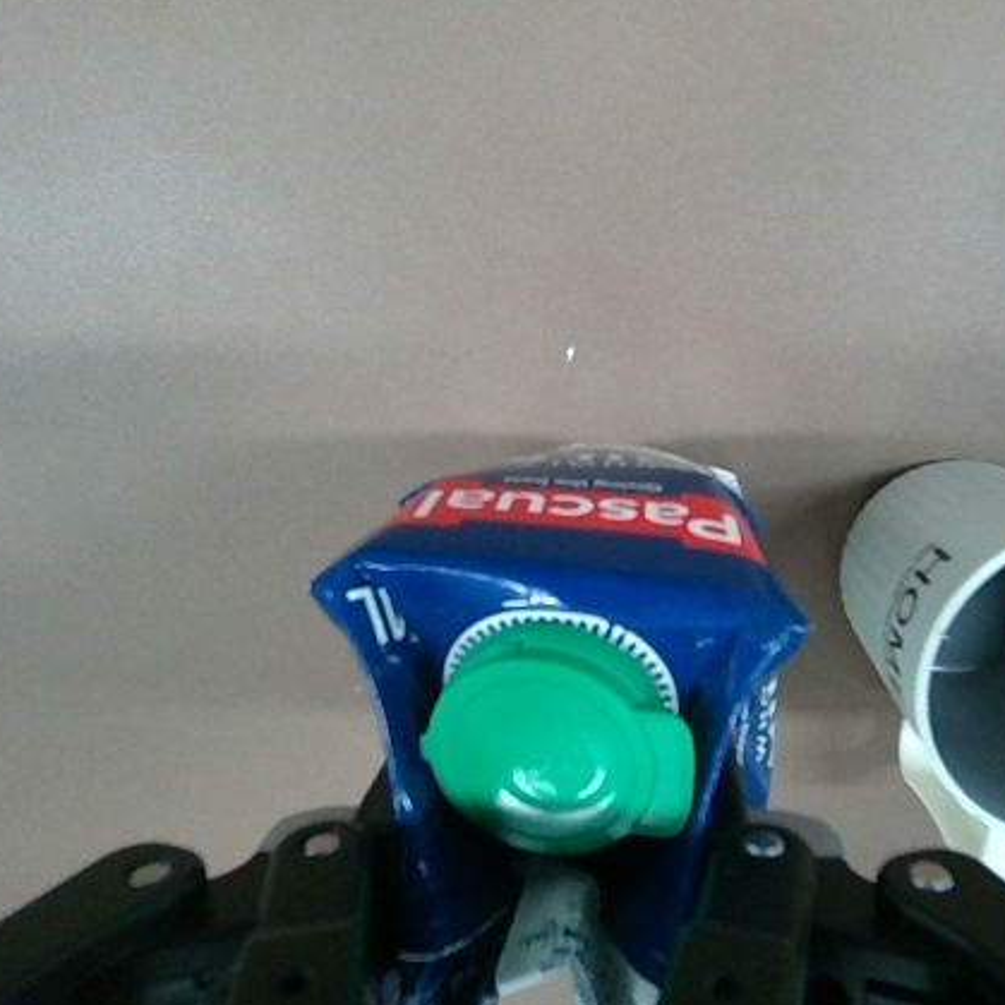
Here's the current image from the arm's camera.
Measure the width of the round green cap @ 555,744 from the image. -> I'd estimate 3.4 cm.
